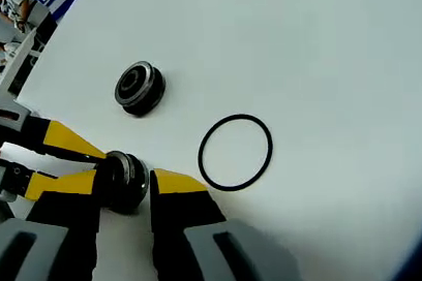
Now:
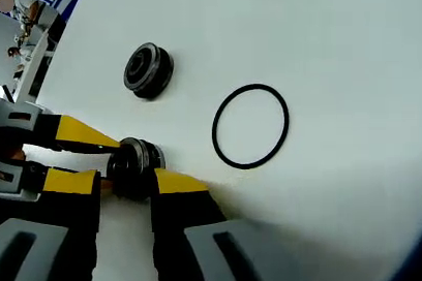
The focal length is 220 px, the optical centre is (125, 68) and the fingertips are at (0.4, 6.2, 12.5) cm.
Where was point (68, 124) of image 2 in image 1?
[57, 130]
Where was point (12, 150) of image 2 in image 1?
out of view
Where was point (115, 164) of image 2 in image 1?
[101, 175]
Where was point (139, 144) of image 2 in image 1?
[126, 158]
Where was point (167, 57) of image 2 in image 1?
[160, 77]
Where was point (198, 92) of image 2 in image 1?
[186, 114]
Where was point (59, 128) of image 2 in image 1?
[47, 133]
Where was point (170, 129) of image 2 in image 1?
[156, 147]
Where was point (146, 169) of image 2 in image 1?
[132, 181]
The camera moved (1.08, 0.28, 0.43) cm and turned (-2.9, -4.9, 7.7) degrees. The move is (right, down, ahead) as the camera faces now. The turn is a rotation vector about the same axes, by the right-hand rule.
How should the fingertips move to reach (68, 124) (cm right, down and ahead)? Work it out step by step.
In image 1: (57, 130)
Lens distortion: too large to triangulate
Depth ≈ 14.9 cm
Right of the camera ≈ -4.0 cm
Down from the camera ≈ 4.0 cm
Offset = (right, down, depth) - fingertips = (-4.0, 4.0, 14.9) - (0.4, 6.2, 12.5) = (-4.4, -2.2, 2.4) cm
Would the fingertips close on that exact spot? no
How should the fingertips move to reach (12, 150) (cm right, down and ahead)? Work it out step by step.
In image 1: out of view, so can't triangulate
Depth ≈ 18.4 cm
Right of the camera ≈ -11.0 cm
Down from the camera ≈ 8.0 cm
Offset = (right, down, depth) - fingertips = (-11.0, 8.0, 18.4) - (0.4, 6.2, 12.5) = (-11.4, 1.8, 5.9) cm
Would the fingertips close on that exact spot? no
